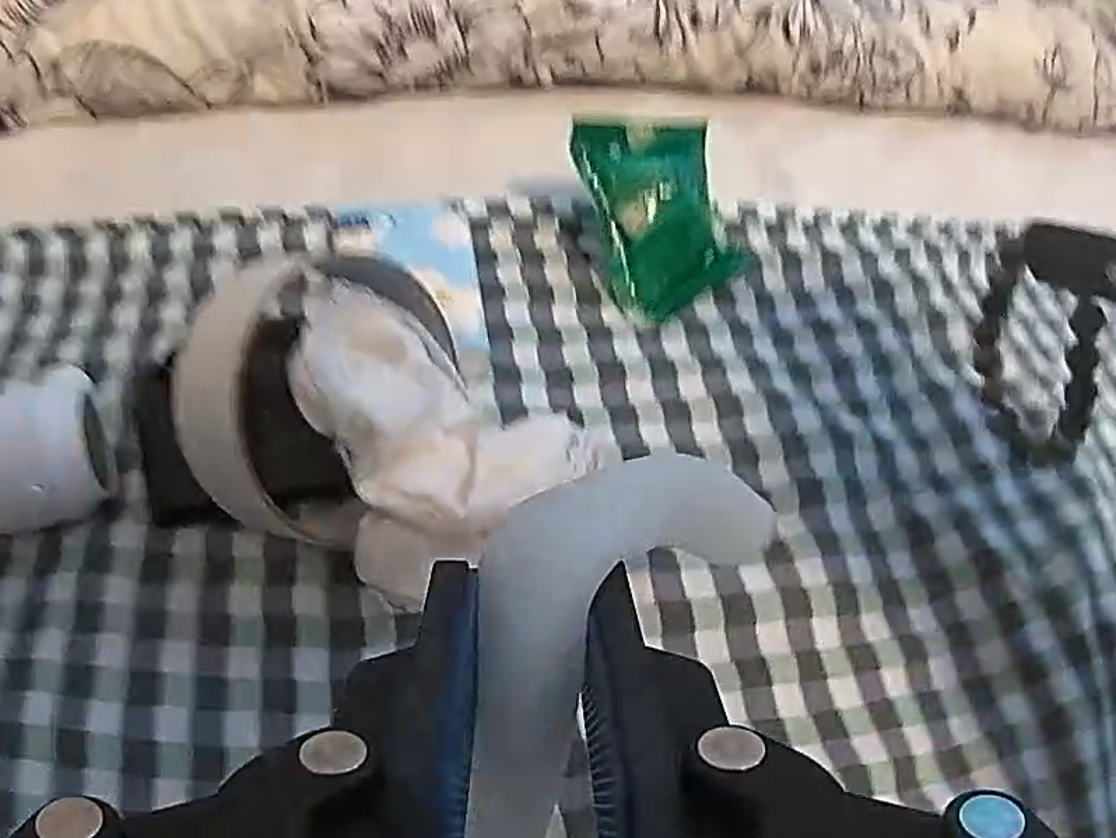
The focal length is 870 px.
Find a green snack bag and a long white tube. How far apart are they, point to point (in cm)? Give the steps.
Green snack bag: at (666, 246), depth ≈ 33.0 cm
Long white tube: at (541, 574), depth ≈ 11.3 cm
Offset in the image plane ≈ 9.2 cm
Depth offset = 33.0 - 11.3 = 21.7 cm
Total distance = sqrt(offset in the image plane^2 + depth offset^2) = sqrt(9.2^2 + 21.7^2) = 23.6 cm
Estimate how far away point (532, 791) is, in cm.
11.1
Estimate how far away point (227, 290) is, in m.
0.220
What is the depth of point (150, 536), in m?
0.238
